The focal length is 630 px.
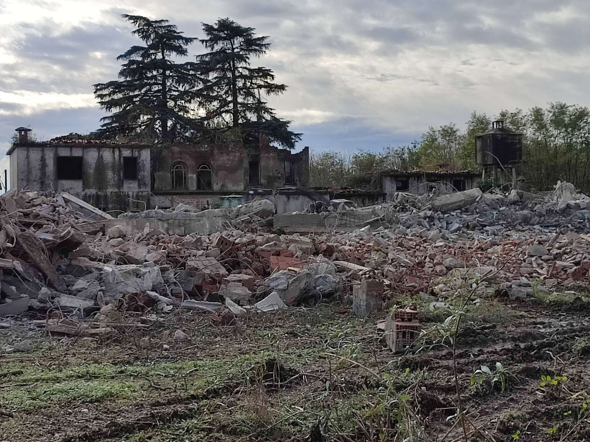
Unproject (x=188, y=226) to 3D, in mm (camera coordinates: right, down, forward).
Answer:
(-3341, 169, 19579)

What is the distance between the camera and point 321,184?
1510 inches

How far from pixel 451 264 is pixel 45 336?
697 cm

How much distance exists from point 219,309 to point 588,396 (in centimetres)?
535

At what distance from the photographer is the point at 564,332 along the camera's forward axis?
6.55m

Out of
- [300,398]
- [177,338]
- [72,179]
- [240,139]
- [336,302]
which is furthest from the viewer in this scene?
[240,139]

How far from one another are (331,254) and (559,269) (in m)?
3.98

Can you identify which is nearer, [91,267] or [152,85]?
[91,267]

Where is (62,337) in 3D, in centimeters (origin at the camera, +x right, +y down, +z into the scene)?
(-252, 127, 681)

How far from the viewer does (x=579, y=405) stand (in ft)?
13.6

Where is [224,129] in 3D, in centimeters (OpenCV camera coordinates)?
(-459, -600, 4093)

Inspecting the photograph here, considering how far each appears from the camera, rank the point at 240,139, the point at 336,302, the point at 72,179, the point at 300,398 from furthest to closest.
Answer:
the point at 240,139 → the point at 72,179 → the point at 336,302 → the point at 300,398

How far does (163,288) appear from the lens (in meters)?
8.88

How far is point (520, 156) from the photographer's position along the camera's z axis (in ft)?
108

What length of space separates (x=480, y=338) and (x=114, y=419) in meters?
3.77

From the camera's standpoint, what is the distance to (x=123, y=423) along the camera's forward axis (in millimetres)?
3941

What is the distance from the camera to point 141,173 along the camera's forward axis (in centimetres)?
3074

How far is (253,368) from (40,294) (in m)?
4.22

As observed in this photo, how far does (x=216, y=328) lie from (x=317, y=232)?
12.0m

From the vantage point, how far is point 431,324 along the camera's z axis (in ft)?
21.6

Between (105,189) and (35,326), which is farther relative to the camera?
(105,189)

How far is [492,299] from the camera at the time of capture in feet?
29.2

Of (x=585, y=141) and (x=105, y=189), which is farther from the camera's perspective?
(x=585, y=141)
